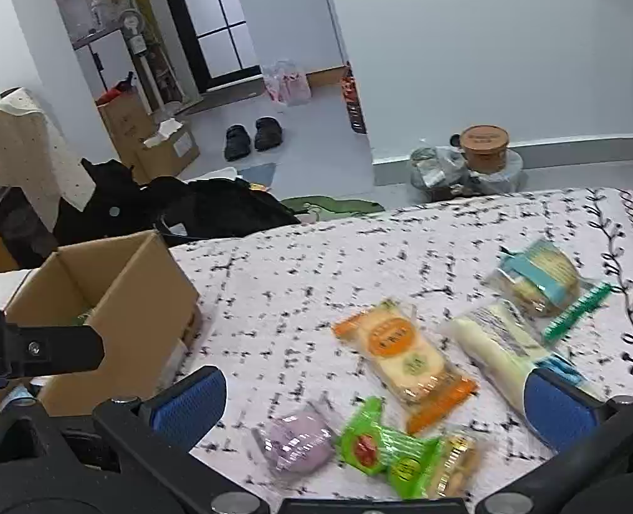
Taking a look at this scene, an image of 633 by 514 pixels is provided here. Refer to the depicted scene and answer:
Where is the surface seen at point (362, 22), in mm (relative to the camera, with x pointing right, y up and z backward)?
(113, 653, -1179)

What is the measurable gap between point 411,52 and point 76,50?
2.102 m

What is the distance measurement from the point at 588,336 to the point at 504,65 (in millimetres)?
1120

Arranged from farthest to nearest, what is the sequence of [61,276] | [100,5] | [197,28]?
1. [197,28]
2. [100,5]
3. [61,276]

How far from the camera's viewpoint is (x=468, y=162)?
1.199 m

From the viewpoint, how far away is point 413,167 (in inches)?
48.60

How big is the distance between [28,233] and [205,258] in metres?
1.495

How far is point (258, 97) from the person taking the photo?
2669 millimetres

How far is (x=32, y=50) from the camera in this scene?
4.561 ft

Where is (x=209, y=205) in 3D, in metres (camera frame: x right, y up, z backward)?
(-0.286, 0.136, -1.208)

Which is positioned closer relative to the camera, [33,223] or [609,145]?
[609,145]

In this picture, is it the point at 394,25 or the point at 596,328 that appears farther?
the point at 394,25

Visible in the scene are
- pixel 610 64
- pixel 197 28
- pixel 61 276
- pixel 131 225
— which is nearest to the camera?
pixel 61 276

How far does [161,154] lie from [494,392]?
6.409ft

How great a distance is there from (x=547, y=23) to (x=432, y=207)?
0.974 metres

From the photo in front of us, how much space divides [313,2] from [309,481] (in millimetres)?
2464

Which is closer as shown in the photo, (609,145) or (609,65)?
(609,65)

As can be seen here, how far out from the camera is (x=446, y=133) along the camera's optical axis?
4.357ft

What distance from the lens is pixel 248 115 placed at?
2.438 m

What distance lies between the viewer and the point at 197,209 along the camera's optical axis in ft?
3.887

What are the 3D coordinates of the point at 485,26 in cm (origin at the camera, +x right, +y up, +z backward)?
(44.2, 62.9, -109.0)

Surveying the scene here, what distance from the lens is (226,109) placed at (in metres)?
2.707

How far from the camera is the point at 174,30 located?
293.3 cm
